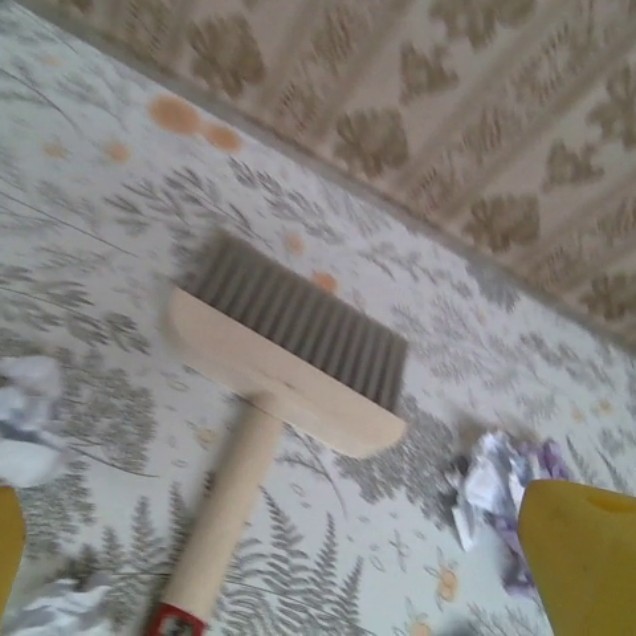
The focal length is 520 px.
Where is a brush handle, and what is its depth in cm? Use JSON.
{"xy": [195, 583], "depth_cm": 22.7}
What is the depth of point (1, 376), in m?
0.256
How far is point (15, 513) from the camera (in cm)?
9.4
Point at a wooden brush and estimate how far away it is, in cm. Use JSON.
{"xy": [316, 367], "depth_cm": 30.6}
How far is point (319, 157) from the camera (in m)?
0.456
